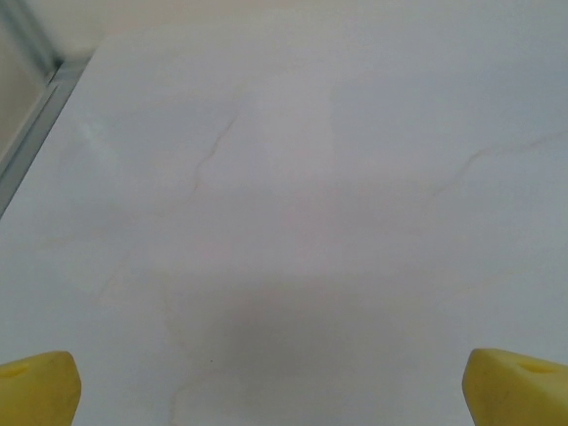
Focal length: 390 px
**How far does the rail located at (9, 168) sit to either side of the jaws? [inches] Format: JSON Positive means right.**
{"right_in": -11.3}

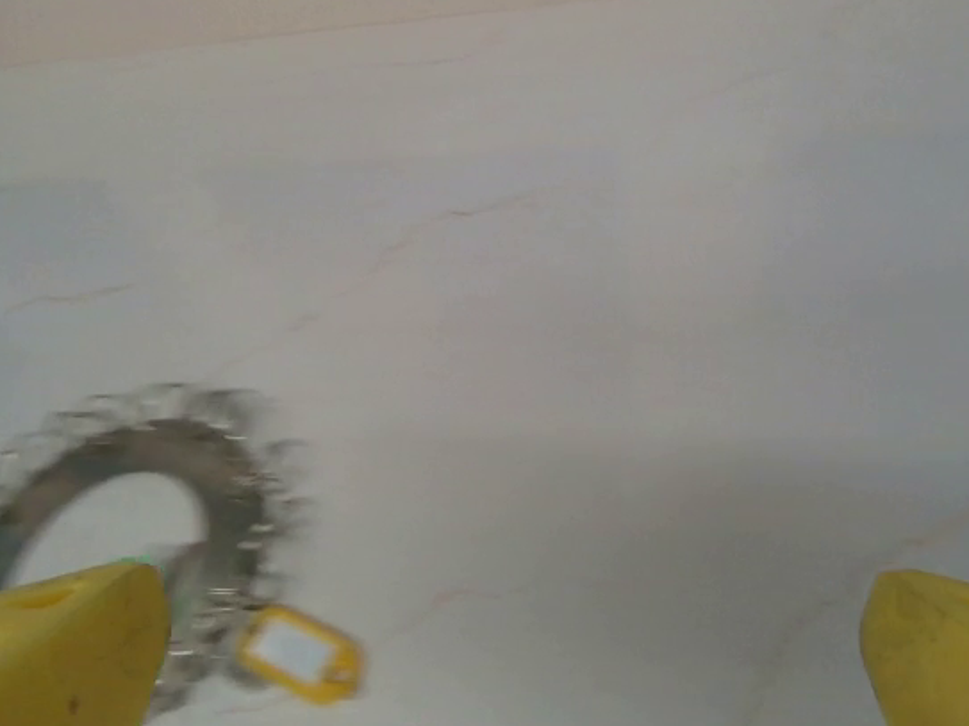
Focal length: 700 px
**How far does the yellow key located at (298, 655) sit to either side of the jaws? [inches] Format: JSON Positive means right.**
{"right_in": -2.9}

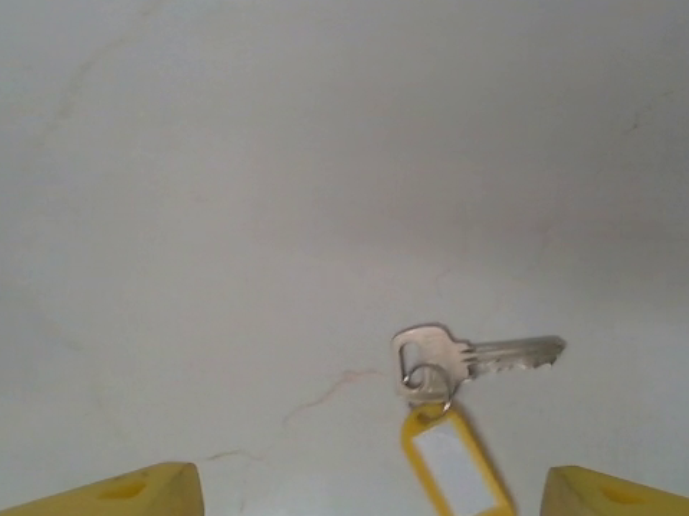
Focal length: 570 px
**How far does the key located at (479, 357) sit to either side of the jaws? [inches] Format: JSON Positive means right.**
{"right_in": 1.3}

